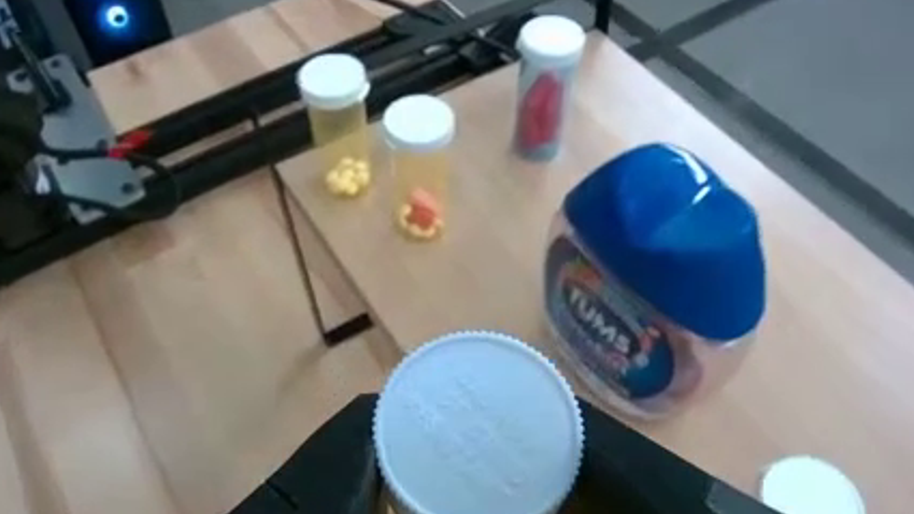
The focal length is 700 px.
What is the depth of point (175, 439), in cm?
41.8
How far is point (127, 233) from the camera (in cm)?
50.6
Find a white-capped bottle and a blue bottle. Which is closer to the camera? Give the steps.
White-capped bottle: pixel (480, 431), depth ≈ 9.0 cm
Blue bottle: pixel (663, 300), depth ≈ 20.1 cm
Compare the depths: 9.0 < 20.1
Closer to the camera: white-capped bottle
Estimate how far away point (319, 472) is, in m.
0.078
